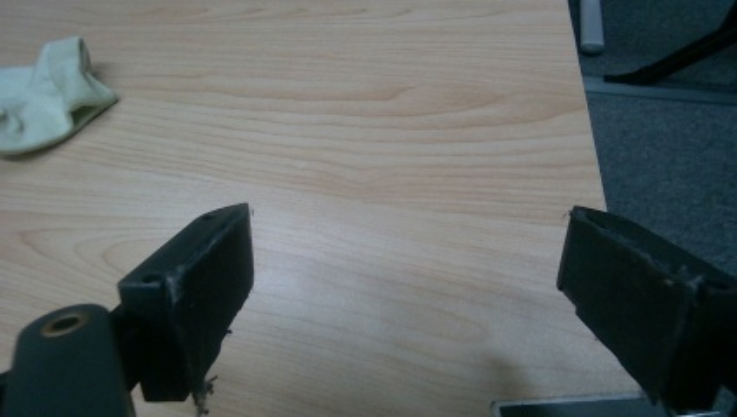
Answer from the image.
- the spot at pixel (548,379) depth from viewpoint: 4.5 inches
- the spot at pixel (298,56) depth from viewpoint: 9.7 inches
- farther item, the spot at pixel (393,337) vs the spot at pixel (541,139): the spot at pixel (541,139)
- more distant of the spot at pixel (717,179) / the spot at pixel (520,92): the spot at pixel (717,179)
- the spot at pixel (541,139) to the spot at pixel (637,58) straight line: 57.9 inches
